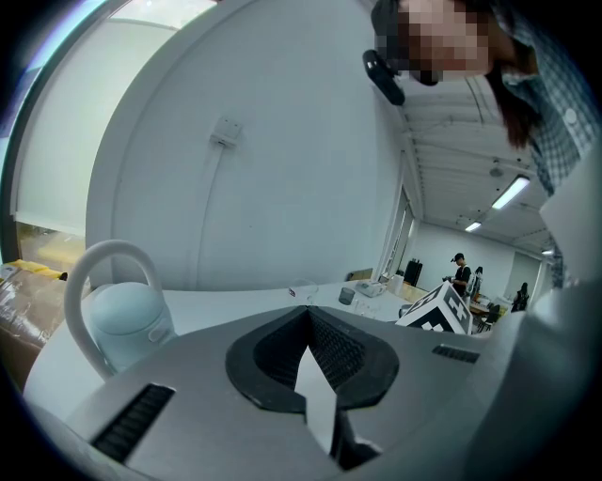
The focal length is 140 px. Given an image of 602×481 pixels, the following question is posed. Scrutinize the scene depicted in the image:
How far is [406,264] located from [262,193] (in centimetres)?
478.9

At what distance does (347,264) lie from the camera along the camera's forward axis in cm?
108.6

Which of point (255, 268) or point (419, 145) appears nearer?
point (255, 268)

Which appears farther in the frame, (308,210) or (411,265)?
(411,265)

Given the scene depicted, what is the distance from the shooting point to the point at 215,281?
0.462m

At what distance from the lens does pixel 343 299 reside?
504 millimetres

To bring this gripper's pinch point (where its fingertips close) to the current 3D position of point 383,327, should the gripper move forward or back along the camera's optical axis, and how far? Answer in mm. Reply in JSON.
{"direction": "back", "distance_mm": 47}

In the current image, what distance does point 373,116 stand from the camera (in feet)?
2.978

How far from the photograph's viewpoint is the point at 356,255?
3.788 feet

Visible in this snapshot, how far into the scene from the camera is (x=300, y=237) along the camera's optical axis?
0.684 meters

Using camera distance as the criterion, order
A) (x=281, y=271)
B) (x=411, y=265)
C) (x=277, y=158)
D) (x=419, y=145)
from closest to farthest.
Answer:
(x=277, y=158), (x=281, y=271), (x=419, y=145), (x=411, y=265)

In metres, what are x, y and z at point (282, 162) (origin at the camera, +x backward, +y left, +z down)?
(-0.529, 0.085, -0.309)

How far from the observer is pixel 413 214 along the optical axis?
364.4cm

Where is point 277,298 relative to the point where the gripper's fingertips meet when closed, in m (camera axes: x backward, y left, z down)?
(-0.347, 0.095, 0.148)

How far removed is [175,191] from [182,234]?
0.132 meters

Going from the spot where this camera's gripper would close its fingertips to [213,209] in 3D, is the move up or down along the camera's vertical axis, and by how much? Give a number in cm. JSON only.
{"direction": "up", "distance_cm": 14.9}

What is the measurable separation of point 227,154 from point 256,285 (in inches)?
20.30

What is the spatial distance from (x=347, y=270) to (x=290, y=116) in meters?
1.072

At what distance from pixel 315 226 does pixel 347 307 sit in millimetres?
420

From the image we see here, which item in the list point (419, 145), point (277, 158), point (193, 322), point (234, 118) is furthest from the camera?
point (419, 145)

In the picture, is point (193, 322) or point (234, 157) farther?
point (234, 157)

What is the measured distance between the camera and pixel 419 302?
14.8 cm

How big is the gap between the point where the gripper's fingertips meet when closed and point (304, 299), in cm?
24.6

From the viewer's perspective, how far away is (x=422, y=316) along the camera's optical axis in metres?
0.110

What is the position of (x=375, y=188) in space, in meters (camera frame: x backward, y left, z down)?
(-1.147, -0.642, -0.455)

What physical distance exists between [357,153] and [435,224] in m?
4.539

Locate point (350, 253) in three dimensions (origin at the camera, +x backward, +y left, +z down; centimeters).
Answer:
(-107.0, -36.3, 10.9)
